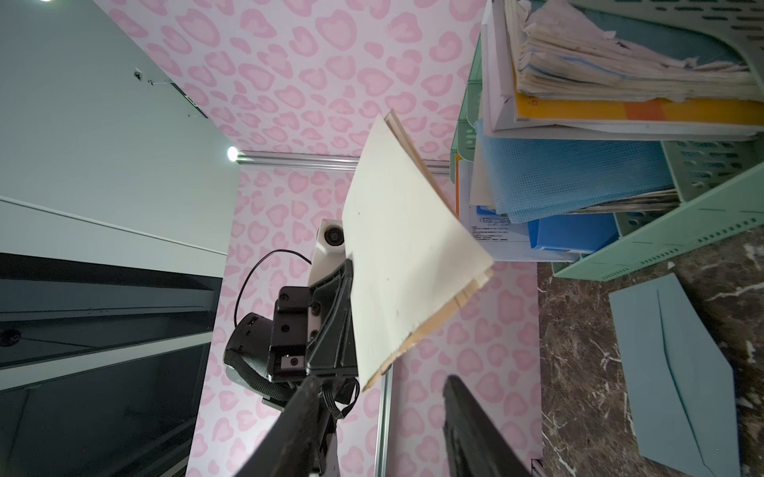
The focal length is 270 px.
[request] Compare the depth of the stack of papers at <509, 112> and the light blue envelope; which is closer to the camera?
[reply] The stack of papers.
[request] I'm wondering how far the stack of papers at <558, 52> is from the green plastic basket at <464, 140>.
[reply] 27.1 cm.
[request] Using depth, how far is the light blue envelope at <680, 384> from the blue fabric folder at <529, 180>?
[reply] 31.3 cm.
